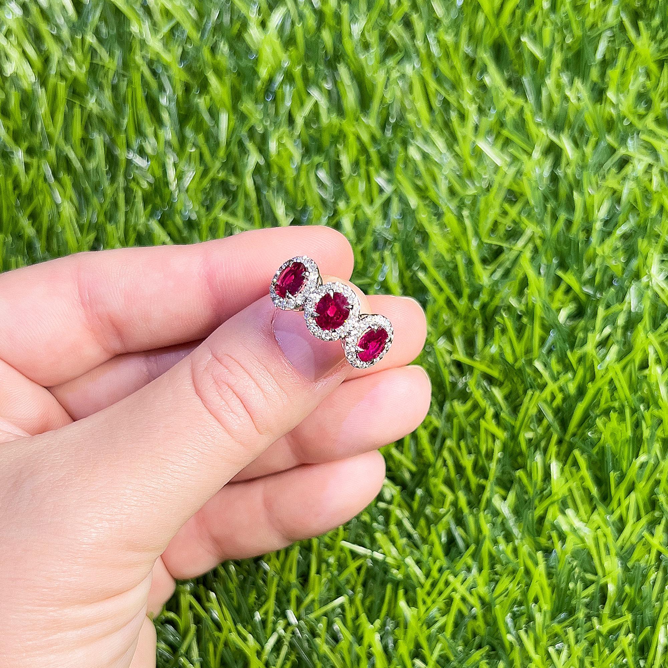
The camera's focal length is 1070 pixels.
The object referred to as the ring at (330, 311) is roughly 2.1 cm long.
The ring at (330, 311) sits 16.3 cm from the camera.
